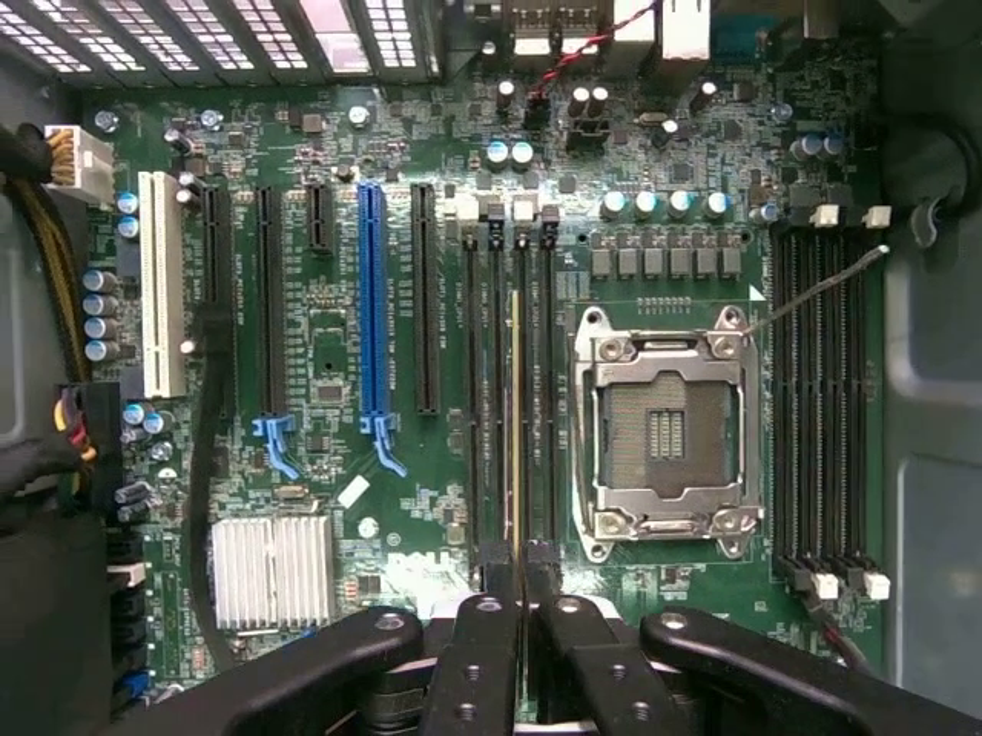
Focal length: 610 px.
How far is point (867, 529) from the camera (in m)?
0.246
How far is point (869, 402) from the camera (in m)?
0.246
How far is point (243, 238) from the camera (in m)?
0.241
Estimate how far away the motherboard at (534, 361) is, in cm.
24.8
